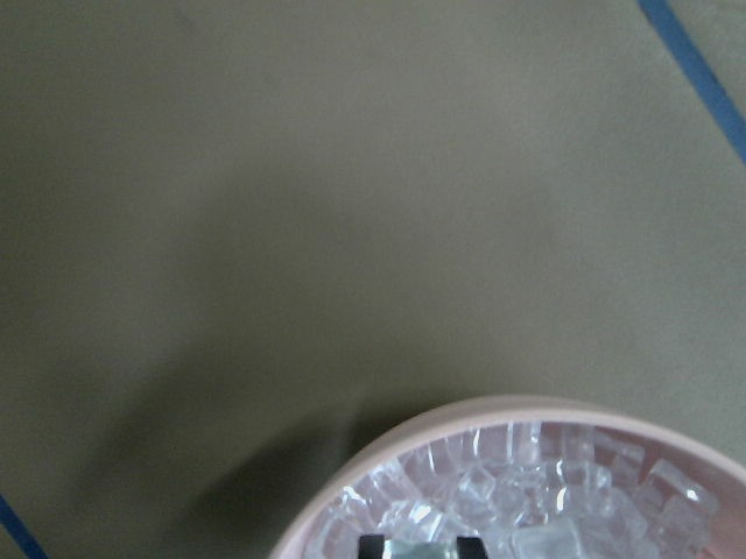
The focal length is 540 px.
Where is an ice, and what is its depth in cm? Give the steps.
Position in the image: (555, 540)
Edges: (512, 538), (579, 538)
Size in the image = 579 - 512 = 67 px
Actual size: about 2.5 cm
Depth = focal length * actual size / size in the image = 540 * 2.5 / 67 = 20.1 cm
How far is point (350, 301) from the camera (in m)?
0.26
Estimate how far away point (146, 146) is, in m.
0.26
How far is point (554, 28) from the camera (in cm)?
23.9
